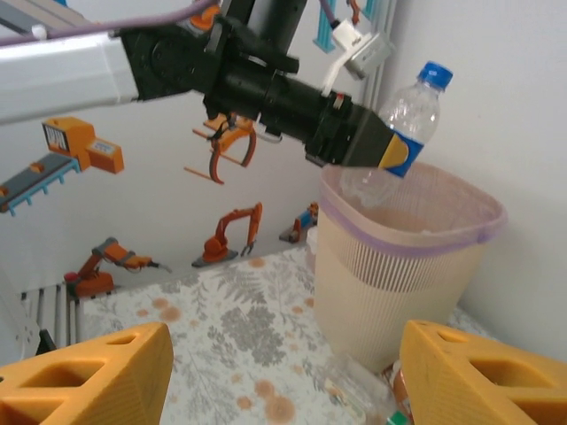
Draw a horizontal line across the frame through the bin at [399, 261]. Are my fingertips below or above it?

below

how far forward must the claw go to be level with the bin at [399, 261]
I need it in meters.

roughly 0.312m

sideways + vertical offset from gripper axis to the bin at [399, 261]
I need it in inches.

right 5.9in, then down 7.4in

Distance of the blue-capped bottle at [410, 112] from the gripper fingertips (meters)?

roughly 0.316m

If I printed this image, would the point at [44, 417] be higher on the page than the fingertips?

no

